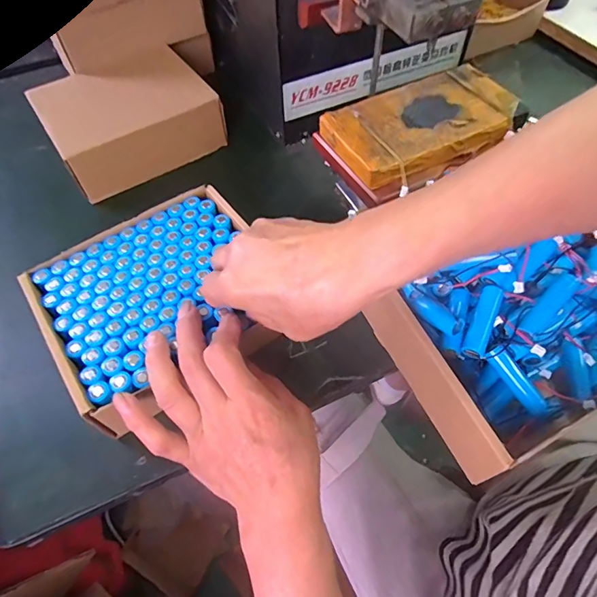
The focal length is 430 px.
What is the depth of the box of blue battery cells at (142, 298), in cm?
33.0
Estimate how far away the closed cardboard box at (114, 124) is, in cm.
46.3
